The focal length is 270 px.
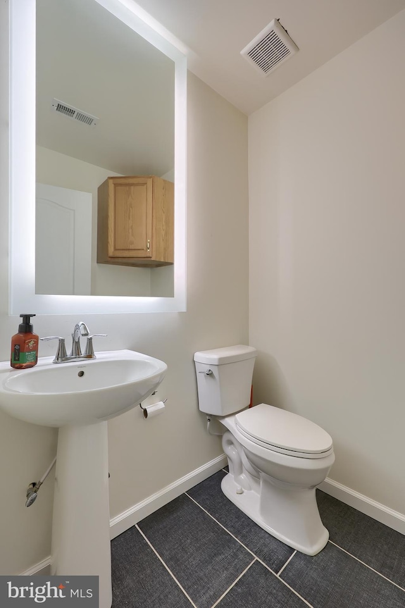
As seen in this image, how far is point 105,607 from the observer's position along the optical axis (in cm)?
90

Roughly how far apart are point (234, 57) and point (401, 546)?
2.55 metres

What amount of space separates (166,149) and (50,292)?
97 centimetres

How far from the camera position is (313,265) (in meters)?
1.57

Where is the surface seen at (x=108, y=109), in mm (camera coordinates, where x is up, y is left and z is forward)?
(931, 450, 1273)

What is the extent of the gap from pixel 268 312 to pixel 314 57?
1464 mm

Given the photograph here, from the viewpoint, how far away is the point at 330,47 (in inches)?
55.4

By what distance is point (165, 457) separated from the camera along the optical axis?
142 cm

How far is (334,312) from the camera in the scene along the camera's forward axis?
1.48 meters

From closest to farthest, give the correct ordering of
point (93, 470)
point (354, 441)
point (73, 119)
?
1. point (93, 470)
2. point (73, 119)
3. point (354, 441)

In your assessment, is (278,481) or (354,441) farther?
(354,441)

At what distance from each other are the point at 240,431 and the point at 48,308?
1.02 m

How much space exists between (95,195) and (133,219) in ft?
0.66

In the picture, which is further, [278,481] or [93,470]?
[278,481]

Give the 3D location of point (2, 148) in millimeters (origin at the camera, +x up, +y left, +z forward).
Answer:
(557, 714, 951)

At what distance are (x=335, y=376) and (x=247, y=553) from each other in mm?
925

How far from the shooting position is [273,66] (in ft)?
4.95

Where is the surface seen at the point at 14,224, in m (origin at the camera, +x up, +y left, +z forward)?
(0.29, 0.69, 0.97)

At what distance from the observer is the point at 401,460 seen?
1252 millimetres

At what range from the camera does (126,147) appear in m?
1.33

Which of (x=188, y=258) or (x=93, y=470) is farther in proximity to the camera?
(x=188, y=258)

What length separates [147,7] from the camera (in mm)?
1235

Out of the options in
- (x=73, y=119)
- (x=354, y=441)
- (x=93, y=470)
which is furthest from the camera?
(x=354, y=441)
